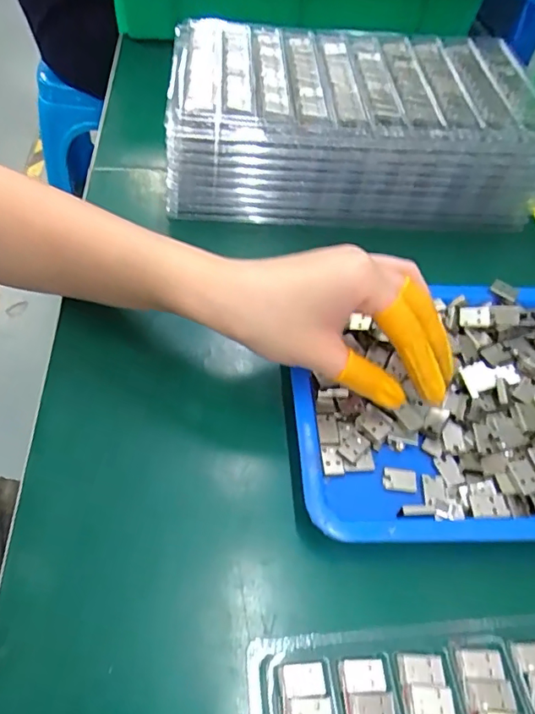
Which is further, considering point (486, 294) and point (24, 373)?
point (24, 373)

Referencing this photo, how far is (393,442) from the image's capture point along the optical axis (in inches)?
11.97

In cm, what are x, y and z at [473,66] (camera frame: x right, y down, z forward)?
(17.2, -24.3, 44.9)

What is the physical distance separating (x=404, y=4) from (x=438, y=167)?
12.93 inches

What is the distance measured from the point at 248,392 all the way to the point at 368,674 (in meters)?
0.172

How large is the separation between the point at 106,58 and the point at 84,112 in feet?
0.441

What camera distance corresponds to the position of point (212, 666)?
228 millimetres

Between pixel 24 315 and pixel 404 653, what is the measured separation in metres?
1.307

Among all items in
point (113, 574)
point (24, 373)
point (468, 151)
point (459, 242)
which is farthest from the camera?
point (24, 373)

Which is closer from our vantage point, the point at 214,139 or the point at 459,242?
the point at 214,139

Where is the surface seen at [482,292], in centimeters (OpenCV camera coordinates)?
(14.5, -4.3, 35.9)

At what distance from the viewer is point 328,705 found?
0.220 m

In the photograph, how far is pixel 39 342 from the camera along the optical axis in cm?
131.1

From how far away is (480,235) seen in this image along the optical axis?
1.443 feet

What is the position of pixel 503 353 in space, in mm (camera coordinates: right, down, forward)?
(153, -2, 343)

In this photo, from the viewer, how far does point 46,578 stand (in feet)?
0.785

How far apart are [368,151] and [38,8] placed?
1018mm

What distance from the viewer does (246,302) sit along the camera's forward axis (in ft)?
0.856

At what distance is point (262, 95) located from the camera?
0.398 metres

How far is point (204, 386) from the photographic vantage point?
1.123 feet

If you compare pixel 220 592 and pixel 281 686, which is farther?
pixel 220 592

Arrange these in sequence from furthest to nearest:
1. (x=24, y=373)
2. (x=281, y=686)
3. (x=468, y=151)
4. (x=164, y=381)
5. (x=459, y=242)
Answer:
(x=24, y=373), (x=459, y=242), (x=468, y=151), (x=164, y=381), (x=281, y=686)

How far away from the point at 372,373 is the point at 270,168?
19.9cm
